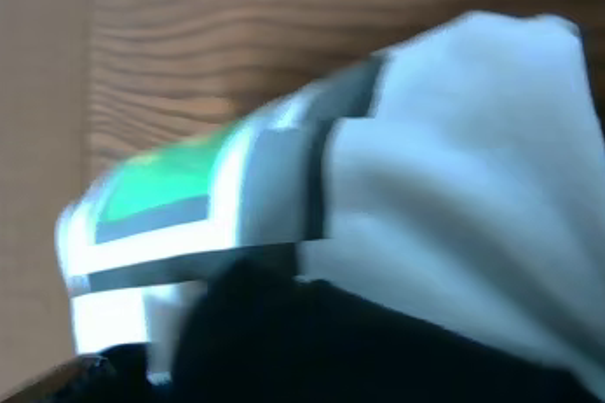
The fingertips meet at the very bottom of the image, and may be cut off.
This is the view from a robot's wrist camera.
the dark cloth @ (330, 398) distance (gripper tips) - 0.009 m
